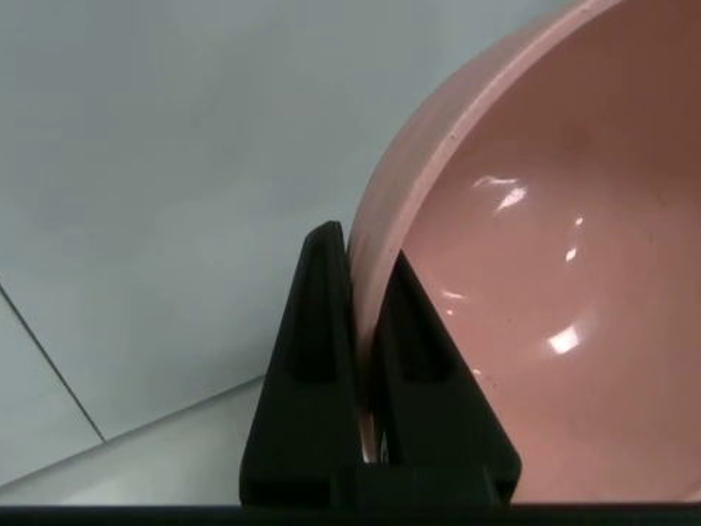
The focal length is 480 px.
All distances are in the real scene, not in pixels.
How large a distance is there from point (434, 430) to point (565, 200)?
107 millimetres

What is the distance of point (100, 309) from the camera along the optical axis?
0.302 metres

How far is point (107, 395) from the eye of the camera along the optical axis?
0.423m

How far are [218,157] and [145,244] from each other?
0.242ft

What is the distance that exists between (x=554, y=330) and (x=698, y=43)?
0.284ft

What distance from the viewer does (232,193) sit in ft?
0.903

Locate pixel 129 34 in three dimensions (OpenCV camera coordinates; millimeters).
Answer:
(-81, -83, 168)

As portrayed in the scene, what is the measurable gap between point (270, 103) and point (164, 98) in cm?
5.4

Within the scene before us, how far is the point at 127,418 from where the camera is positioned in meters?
0.503

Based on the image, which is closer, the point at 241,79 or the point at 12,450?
the point at 241,79

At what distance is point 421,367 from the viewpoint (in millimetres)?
81

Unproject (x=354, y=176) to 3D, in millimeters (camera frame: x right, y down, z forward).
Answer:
(2, -60, 329)

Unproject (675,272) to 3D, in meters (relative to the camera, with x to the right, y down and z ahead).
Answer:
(0.101, 0.003, 0.154)

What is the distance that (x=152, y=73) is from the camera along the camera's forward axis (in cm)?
18.5

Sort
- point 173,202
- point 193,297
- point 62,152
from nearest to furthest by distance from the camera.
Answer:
point 62,152 → point 173,202 → point 193,297

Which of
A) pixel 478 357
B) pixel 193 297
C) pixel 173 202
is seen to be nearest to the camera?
pixel 478 357

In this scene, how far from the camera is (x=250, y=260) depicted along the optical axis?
0.351 meters

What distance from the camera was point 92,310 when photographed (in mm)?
300

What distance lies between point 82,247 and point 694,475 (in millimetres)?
276

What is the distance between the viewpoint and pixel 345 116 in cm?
27.1

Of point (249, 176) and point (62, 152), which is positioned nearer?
point (62, 152)

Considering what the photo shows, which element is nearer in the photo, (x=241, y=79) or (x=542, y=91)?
(x=542, y=91)

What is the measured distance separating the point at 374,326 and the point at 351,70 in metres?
0.193
